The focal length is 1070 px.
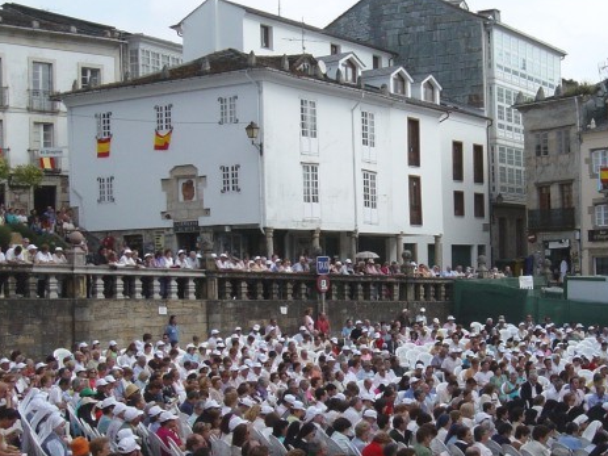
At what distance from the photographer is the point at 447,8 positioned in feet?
172

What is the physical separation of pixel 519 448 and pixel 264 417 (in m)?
3.17

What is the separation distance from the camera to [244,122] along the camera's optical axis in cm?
3564

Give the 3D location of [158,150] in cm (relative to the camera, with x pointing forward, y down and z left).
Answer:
(3746, -273, 513)

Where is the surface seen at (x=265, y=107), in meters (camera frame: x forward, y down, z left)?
(35.50, -4.02, 1.27)

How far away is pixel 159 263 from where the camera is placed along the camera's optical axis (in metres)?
26.8

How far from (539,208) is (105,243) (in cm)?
2456

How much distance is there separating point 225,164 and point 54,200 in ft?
39.1

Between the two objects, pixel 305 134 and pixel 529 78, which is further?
pixel 529 78

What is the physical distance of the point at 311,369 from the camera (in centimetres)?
1869

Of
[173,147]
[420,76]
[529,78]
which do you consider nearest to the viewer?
[173,147]

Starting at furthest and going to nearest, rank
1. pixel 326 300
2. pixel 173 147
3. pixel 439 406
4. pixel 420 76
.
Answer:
pixel 420 76, pixel 173 147, pixel 326 300, pixel 439 406

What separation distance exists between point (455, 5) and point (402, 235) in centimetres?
1472

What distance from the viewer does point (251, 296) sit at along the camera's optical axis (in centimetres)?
2890

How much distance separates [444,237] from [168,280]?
80.8 feet

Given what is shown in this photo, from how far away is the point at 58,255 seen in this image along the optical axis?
85.8 ft

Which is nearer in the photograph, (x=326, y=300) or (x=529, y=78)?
(x=326, y=300)

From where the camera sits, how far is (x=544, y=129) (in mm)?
51048

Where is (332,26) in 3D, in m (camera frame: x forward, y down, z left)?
(55.74, -10.48, -1.50)

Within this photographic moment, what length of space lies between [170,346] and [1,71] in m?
25.6

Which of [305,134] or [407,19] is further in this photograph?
[407,19]

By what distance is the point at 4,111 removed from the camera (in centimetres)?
4382

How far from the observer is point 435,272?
128 ft
